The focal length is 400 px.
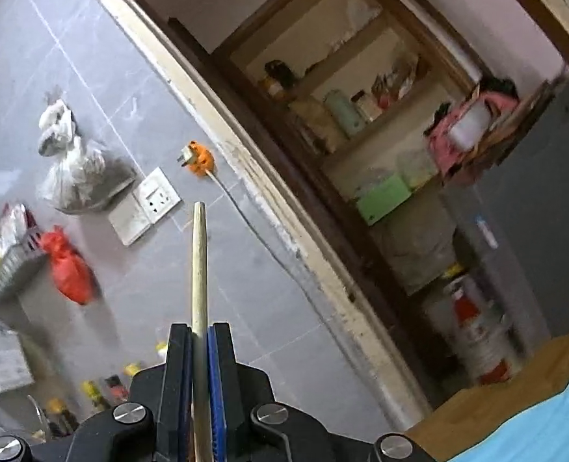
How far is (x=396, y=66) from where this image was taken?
185.1cm

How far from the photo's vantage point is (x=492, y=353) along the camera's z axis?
4.743 ft

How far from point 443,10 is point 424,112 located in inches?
21.07

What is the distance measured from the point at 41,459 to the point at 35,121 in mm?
1031

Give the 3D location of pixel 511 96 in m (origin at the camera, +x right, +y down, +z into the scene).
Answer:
(0.962, -0.529, 1.384)

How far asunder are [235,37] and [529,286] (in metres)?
1.748

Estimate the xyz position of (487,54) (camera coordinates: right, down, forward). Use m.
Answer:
(0.889, -0.711, 1.401)

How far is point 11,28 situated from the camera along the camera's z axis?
0.847m

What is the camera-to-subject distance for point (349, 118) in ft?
6.281

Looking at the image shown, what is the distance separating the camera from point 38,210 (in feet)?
2.857

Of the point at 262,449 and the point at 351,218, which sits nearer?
the point at 262,449

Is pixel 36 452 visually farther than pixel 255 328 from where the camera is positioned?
No

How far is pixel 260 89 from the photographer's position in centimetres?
199.4

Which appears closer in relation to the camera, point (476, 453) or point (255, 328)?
point (476, 453)

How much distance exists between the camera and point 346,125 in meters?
1.921

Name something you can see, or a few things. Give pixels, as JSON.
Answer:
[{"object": "wooden chopstick", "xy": [199, 266]}, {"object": "grey fridge", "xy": [568, 214]}]

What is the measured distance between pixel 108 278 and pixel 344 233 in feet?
2.683

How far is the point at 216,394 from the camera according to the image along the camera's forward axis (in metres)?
0.087
